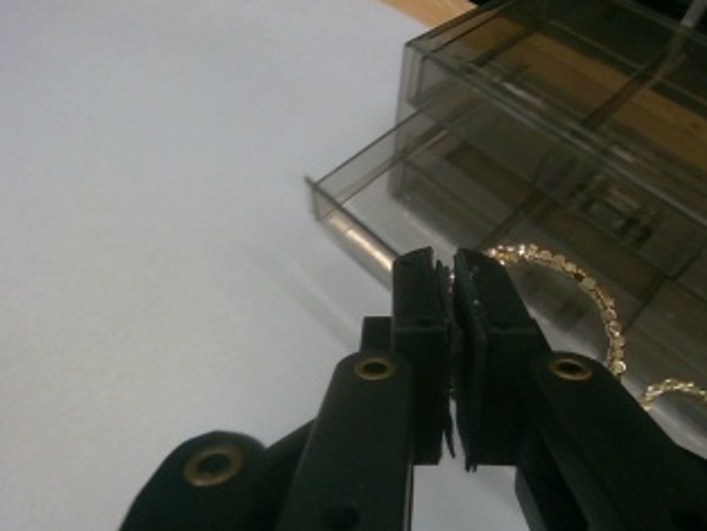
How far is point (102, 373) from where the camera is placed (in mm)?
243

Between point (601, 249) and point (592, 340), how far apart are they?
0.058m

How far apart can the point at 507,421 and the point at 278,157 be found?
0.278 m

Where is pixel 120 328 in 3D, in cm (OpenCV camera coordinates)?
(-11.6, 3.2, 25.6)

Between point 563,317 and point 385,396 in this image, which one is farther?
point 563,317

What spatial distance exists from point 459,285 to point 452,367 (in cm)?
1.6

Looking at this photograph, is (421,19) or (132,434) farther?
(421,19)

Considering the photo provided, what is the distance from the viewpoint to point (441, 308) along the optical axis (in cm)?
8.4

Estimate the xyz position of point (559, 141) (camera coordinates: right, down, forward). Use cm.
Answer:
(8.5, -5.1, 19.6)

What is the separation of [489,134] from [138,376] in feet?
0.656

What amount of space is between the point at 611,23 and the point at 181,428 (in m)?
0.314

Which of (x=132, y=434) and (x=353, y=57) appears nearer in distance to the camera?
(x=132, y=434)

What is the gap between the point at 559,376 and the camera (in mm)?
66

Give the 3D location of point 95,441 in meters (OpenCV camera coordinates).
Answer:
(-0.113, 0.078, 0.225)

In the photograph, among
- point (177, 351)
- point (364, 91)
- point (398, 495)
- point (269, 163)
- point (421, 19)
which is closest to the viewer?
point (398, 495)

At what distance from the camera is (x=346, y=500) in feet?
0.161

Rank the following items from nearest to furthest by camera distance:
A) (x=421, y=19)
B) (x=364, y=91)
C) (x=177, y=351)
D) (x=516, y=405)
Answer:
1. (x=516, y=405)
2. (x=177, y=351)
3. (x=364, y=91)
4. (x=421, y=19)

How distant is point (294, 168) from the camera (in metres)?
0.320

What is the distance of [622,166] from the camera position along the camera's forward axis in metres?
0.183

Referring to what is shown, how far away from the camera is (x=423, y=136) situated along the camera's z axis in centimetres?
25.2

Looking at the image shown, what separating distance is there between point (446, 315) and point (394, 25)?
15.62 inches

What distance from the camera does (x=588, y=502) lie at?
0.050 metres

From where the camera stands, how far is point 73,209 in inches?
11.77
